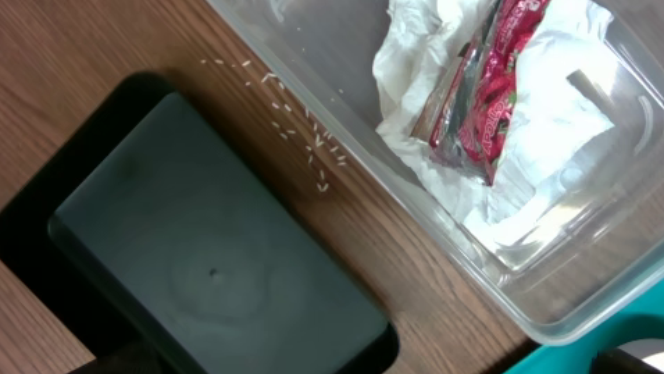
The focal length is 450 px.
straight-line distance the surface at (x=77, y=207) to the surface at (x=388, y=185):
0.26 m
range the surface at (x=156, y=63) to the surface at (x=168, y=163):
0.08 m
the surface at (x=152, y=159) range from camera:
0.37 m
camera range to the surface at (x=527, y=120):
0.30 m
